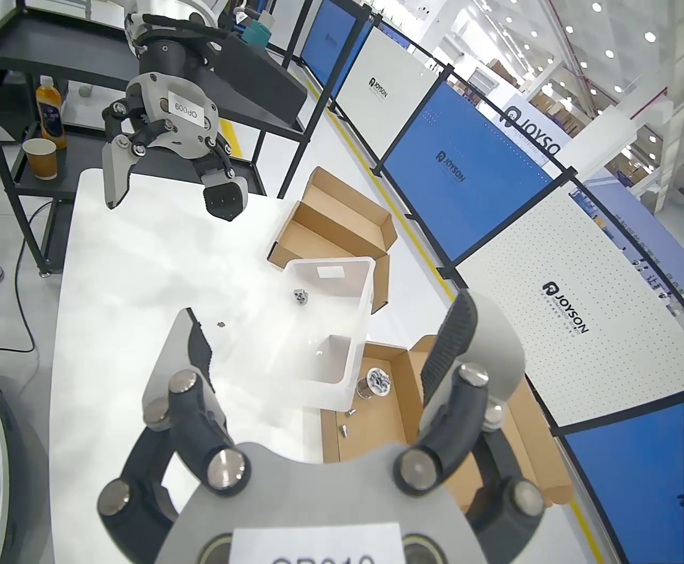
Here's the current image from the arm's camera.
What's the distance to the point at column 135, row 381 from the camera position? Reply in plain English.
The depth is 0.37 m.
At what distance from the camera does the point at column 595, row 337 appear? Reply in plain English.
The depth is 1.40 m.
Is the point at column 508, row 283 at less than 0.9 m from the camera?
No.
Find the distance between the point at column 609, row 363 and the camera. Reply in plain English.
Around 1.35 m.
